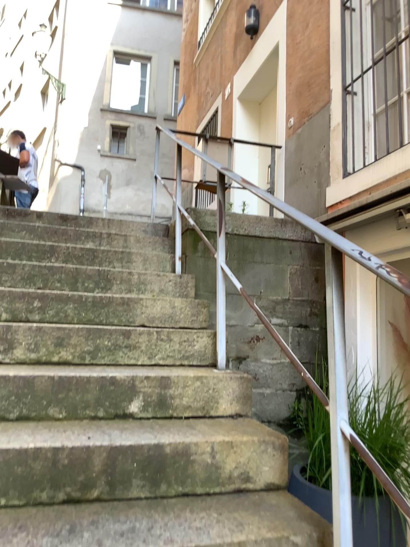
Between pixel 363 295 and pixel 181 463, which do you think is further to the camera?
pixel 363 295

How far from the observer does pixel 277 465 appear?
1.53 m

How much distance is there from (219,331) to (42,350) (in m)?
0.75

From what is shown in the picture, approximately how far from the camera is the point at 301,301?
3324 millimetres

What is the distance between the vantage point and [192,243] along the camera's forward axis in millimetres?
3377

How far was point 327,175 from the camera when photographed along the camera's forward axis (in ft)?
11.6

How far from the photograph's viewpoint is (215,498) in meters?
1.41

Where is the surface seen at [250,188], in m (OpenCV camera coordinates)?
(0.16, -0.31, 1.70)

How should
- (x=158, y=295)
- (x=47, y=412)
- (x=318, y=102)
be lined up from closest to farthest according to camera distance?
1. (x=47, y=412)
2. (x=158, y=295)
3. (x=318, y=102)

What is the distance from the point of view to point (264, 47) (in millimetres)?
4895

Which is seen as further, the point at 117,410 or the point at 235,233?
the point at 235,233

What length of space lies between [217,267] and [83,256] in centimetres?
123

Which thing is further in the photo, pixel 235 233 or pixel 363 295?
pixel 235 233

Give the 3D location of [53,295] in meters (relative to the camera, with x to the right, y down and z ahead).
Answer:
(-0.78, 0.12, 2.31)

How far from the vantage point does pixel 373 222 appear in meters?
2.81

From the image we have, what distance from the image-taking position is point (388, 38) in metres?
3.04

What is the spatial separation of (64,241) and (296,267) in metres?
1.66

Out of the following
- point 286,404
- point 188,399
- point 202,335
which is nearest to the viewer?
point 188,399

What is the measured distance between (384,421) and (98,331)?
1.31 m

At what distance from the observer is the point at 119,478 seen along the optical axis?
137 cm

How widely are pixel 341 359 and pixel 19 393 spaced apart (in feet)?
3.72

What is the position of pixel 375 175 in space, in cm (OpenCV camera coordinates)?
(103, -59, 276)

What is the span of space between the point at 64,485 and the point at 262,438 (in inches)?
26.0
